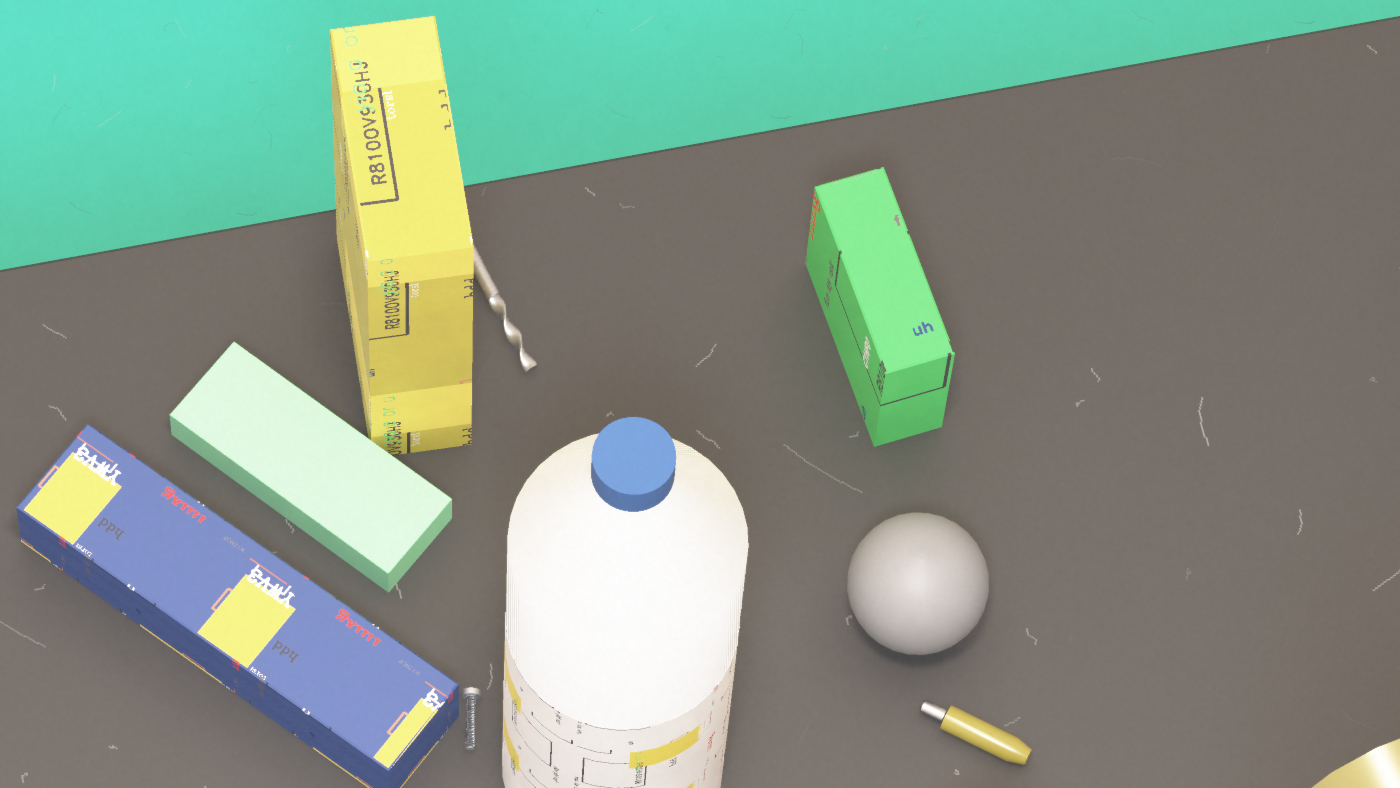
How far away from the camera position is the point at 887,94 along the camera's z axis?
345.8 cm

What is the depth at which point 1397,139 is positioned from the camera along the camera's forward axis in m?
2.705

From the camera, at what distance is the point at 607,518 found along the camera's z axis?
2.313 metres

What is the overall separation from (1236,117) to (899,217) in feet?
0.607

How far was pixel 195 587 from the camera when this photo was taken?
256.3cm

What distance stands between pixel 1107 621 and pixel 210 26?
99.1 cm

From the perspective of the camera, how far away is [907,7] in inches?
136.99

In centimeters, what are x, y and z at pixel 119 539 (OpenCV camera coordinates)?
(-23.0, 5.8, 257.1)

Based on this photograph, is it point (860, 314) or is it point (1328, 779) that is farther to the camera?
point (860, 314)

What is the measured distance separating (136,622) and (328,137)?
872 mm

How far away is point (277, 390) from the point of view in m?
2.617

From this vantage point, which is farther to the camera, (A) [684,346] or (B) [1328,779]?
(A) [684,346]

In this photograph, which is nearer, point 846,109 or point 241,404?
point 241,404

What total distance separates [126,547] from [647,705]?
0.897 ft

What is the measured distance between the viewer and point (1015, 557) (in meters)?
2.622

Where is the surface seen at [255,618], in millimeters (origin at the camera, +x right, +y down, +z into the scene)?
(-176, 89, 2559)

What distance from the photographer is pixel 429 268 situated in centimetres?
247.1

